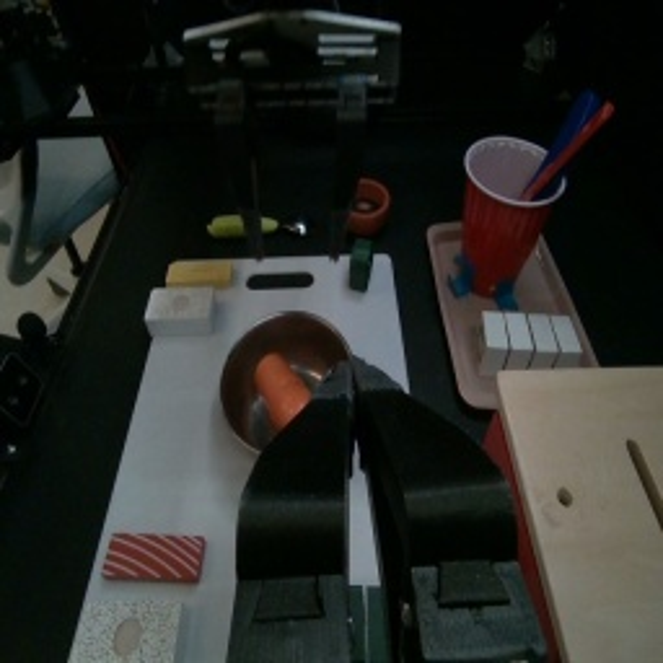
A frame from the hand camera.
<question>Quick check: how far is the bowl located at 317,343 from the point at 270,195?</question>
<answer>The bowl located at 317,343 and the point at 270,195 are 10.0 inches apart.</answer>
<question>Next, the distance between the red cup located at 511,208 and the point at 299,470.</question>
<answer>The segment joining the red cup located at 511,208 and the point at 299,470 has a length of 14.5 inches.</answer>
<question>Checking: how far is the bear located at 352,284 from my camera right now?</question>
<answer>I can't find the bear in this picture.</answer>
